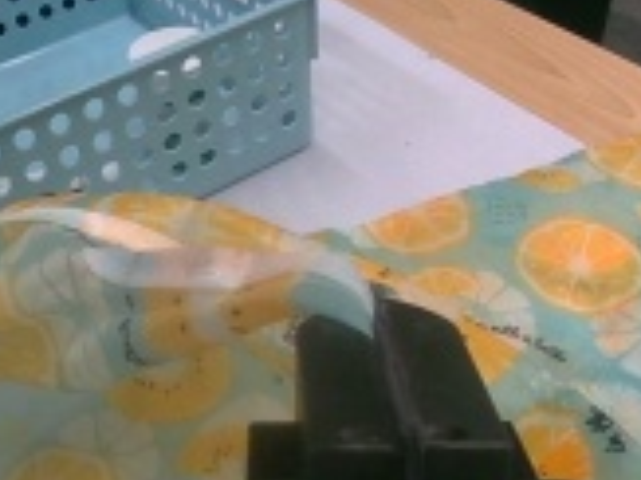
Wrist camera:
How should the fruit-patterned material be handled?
Pinch gently, avoid tearing it.

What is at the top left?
It is a light blue plastic basket with round holes in its sides.

i need the depth for point (320,462)
Measure in mm. Leave out the unit.
78

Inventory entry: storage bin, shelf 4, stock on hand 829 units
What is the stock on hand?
829 units

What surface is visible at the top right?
A light brown wood-grain tabletop is visible there.

What's the distance to the blue perforated basket seen at (53,33) from the camera position (mm)? Leave out the unit.
525

